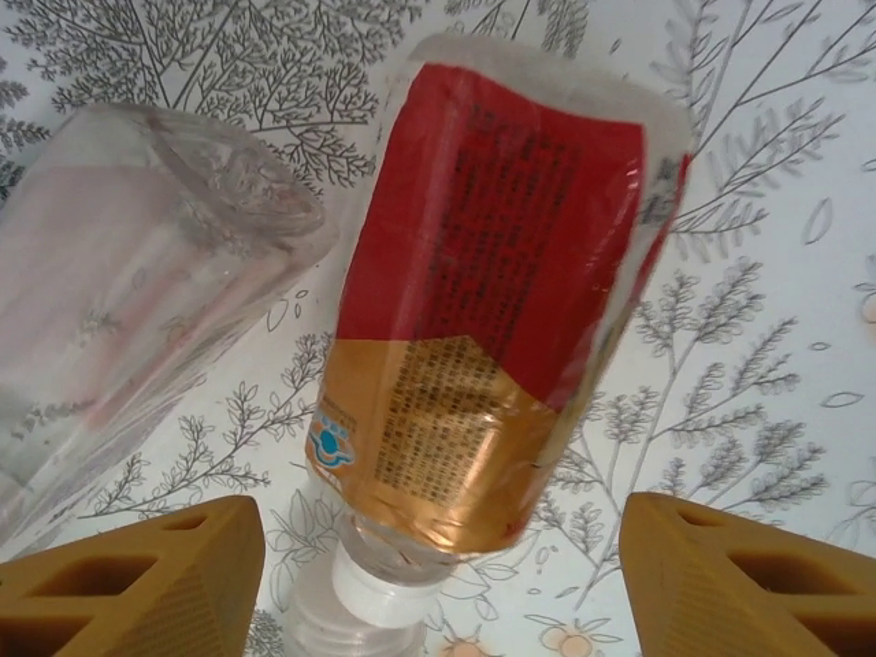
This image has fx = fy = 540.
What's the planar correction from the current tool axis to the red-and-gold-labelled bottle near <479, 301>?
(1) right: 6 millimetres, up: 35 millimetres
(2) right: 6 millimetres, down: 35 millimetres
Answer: 1
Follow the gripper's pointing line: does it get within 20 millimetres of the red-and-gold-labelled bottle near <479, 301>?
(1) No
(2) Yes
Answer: 1
